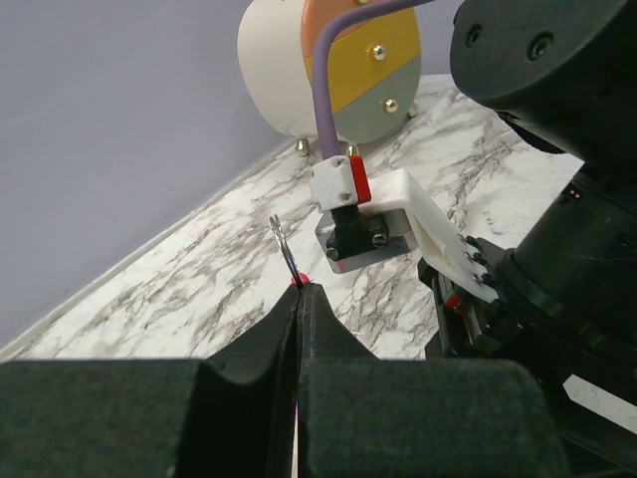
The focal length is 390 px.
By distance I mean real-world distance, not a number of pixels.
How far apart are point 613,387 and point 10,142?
0.657 metres

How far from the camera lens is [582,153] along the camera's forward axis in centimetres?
11.3

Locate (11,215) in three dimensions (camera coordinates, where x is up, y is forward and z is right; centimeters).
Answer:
(3.9, 52.8, -42.5)

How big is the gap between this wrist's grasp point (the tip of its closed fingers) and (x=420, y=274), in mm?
84

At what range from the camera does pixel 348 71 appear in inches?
20.70

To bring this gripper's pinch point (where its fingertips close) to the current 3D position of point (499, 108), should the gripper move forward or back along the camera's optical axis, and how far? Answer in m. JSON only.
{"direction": "back", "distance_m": 0.049}

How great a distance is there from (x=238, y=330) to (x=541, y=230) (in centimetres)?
32.7

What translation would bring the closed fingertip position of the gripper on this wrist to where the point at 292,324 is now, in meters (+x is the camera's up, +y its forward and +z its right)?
(-0.002, -0.048, -0.001)

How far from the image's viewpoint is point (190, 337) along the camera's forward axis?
16.95 inches

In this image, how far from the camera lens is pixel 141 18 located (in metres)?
0.565

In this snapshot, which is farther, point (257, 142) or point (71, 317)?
point (257, 142)

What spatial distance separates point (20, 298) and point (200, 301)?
0.994 ft

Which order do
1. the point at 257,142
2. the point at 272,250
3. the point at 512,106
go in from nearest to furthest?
the point at 512,106 → the point at 272,250 → the point at 257,142

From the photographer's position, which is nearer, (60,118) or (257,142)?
(60,118)

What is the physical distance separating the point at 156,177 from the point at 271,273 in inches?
12.19

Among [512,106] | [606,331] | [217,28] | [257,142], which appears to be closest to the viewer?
[512,106]

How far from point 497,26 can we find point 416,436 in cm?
11.0

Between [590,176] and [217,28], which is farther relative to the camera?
[217,28]

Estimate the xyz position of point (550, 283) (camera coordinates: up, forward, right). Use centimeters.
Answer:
(-1.5, 14.6, 8.6)

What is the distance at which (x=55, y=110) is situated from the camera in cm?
52.7

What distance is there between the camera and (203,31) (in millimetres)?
627

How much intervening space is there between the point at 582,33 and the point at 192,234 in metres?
0.593

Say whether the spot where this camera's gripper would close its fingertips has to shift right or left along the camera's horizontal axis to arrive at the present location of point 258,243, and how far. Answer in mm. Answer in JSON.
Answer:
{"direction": "left", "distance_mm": 79}

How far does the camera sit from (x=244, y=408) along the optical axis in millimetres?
46

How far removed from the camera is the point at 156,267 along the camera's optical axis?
22.59 inches

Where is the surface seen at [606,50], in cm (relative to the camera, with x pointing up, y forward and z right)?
(4.0, 8.0, 5.9)

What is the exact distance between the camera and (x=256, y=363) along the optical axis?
73mm
